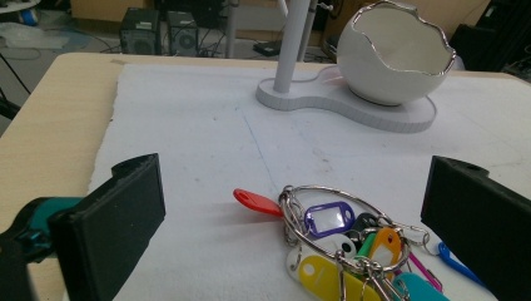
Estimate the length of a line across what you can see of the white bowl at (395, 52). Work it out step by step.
True size ≈ 12.3 cm
Opposite edges: (351, 21), (431, 89)
Apparent size = √((431 − 351)² + (89 − 21)²) = 105 px
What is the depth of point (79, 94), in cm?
31.9
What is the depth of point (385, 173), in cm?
26.4
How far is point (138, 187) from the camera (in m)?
0.075
